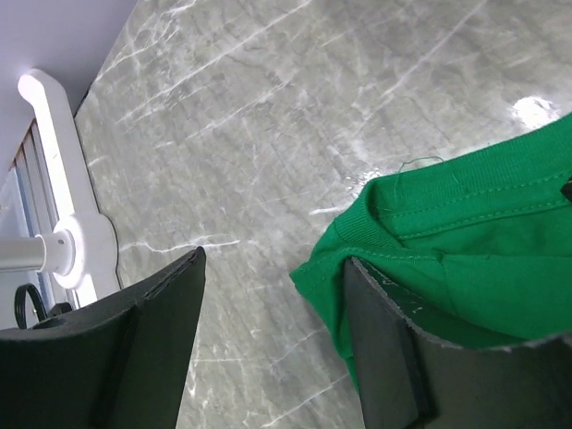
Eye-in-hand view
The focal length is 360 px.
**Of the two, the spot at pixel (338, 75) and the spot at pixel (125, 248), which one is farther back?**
The spot at pixel (125, 248)

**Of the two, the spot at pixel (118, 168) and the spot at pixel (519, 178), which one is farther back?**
The spot at pixel (118, 168)

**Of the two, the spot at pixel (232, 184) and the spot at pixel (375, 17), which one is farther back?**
The spot at pixel (232, 184)

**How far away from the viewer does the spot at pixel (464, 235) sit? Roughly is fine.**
128 mm

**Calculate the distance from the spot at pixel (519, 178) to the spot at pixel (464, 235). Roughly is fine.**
26 mm

